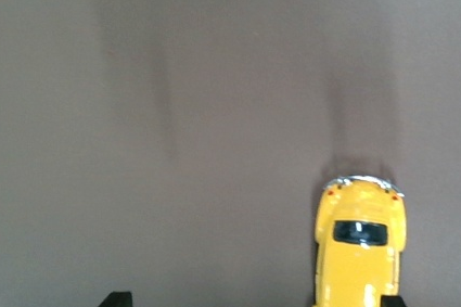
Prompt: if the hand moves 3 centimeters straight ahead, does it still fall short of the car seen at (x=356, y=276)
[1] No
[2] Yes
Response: [2] Yes

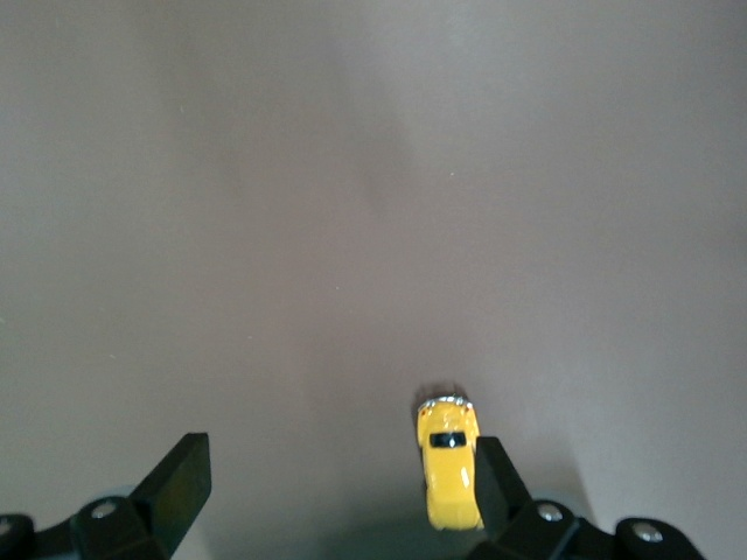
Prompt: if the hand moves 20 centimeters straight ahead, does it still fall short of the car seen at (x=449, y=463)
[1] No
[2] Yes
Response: [1] No

